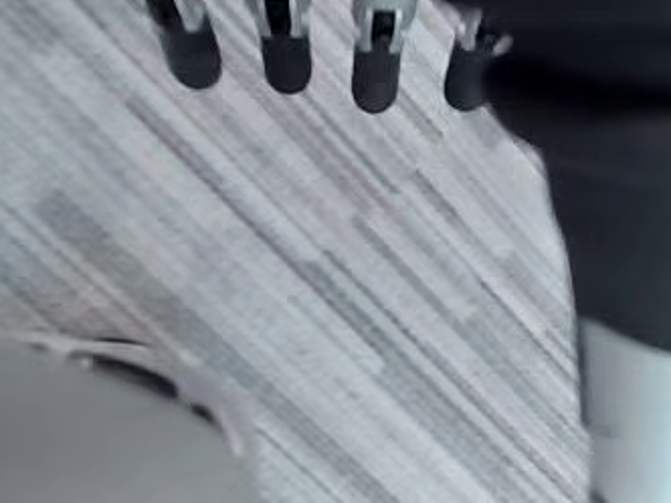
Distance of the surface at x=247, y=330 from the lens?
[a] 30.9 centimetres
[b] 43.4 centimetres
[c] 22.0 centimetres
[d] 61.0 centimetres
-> d
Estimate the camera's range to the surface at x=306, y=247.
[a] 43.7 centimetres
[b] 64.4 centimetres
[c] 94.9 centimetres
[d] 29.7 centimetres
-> b
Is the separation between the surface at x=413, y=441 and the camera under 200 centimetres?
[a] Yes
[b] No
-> a
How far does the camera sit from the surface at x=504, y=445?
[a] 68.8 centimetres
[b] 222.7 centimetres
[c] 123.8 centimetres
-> a
